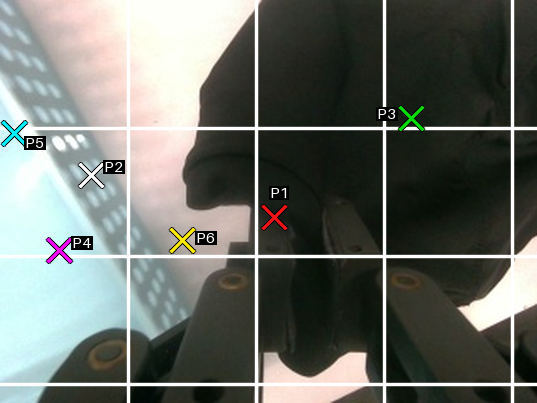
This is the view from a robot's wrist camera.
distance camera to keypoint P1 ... 9.7 centimeters
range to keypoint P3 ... 19.1 centimeters
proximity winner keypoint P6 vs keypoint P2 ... Keypoint P2
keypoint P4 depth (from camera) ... 23.5 centimeters
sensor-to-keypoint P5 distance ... 21.6 centimeters
